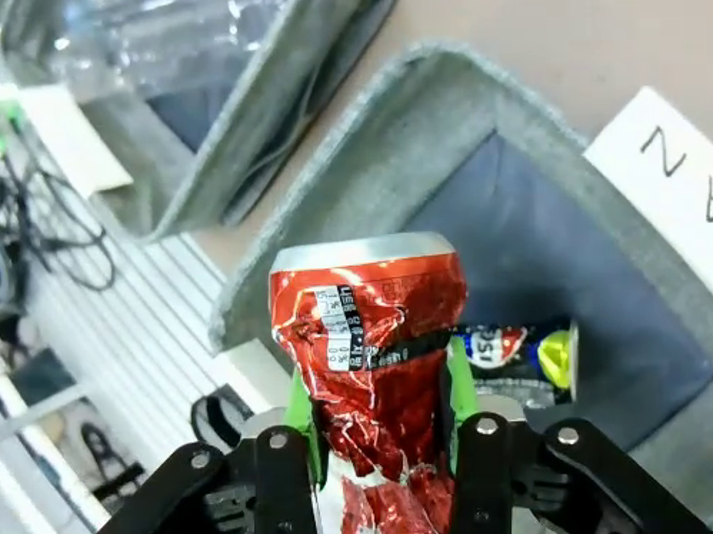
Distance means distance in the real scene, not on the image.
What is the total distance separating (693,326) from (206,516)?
0.29 meters

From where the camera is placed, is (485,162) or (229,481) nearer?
(229,481)

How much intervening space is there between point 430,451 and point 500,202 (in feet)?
0.68

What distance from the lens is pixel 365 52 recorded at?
0.33 m

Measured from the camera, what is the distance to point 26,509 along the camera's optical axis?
63.9 cm

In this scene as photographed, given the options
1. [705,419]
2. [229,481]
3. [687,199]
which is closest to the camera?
[229,481]

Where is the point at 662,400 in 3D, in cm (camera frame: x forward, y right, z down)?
(27.8, 19.0, 8.5)

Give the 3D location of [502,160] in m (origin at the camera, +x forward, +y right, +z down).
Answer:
(0.297, 0.087, -0.063)

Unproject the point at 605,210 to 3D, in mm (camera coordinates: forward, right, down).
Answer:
(278, 145, -32)

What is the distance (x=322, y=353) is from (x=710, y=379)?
10.64 inches

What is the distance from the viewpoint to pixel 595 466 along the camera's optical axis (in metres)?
0.09

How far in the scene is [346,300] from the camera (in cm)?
12.1

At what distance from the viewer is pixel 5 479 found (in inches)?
25.43

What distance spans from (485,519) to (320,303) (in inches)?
2.48

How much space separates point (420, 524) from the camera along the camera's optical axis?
0.380ft

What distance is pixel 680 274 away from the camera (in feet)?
0.86

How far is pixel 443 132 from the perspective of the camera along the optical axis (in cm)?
29.9

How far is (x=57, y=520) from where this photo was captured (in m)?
0.61

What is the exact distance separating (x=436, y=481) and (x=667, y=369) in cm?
22.8

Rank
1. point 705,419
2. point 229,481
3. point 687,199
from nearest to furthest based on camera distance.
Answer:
1. point 229,481
2. point 687,199
3. point 705,419

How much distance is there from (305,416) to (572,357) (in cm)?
20.6

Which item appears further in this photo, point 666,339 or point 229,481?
point 666,339
